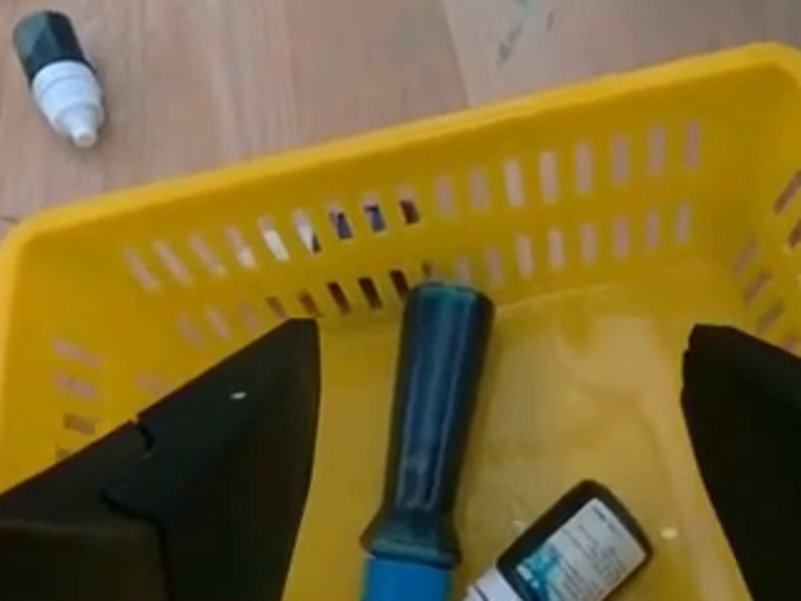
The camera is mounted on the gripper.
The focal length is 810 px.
Input: Which vertical edge of the picture, left or right, is nearest to the small bottle at [68, 93]?
Output: Left.
Input: Where, left or right, would the small bottle at [68, 93] be in a left-right mirrored copy of the picture?
Output: Right.
